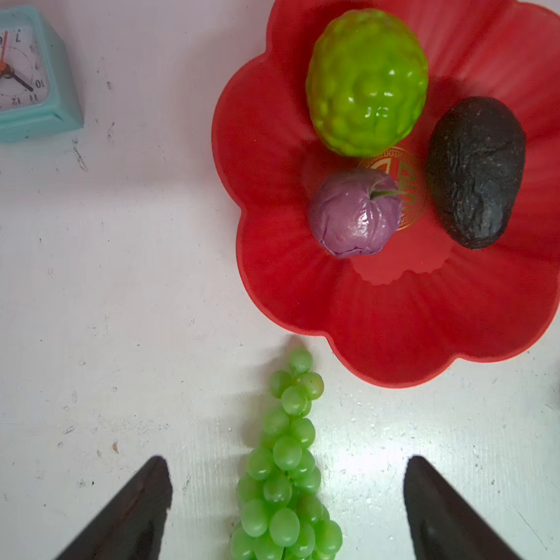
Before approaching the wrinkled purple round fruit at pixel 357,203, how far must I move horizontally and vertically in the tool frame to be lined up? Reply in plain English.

The in-plane displacement from the gripper axis to the wrinkled purple round fruit at pixel 357,203 amounts to 0.04 m to the right and 0.04 m up.

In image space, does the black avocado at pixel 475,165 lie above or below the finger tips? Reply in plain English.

The black avocado at pixel 475,165 appears above the finger tips in the photo.

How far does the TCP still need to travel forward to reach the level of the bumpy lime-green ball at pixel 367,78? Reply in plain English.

The bumpy lime-green ball at pixel 367,78 lies ahead of the gripper tips, along the gripper axis, by 0.15 m.

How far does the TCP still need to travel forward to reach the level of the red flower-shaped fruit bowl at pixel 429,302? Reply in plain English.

The red flower-shaped fruit bowl at pixel 429,302 lies ahead of the gripper tips, along the gripper axis, by 0.15 m.

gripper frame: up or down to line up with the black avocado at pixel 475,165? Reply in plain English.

In the end effector's frame, the vertical direction toward the black avocado at pixel 475,165 is up.

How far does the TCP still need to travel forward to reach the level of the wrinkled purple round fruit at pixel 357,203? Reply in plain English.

The wrinkled purple round fruit at pixel 357,203 lies ahead of the gripper tips, along the gripper axis, by 0.13 m.

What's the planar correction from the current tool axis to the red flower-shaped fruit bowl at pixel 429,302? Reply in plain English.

To line the gripper up with the red flower-shaped fruit bowl at pixel 429,302 in its own frame, it should move 0.11 m to the right and 0.03 m down.

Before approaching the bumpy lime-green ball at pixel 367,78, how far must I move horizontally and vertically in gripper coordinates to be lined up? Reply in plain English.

To line the gripper up with the bumpy lime-green ball at pixel 367,78 in its own frame, it should move 0.05 m to the right and 0.10 m up.

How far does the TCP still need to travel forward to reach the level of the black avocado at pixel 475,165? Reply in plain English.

The black avocado at pixel 475,165 lies ahead of the gripper tips, along the gripper axis, by 0.15 m.

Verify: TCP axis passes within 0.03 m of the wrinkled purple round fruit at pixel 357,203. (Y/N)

N

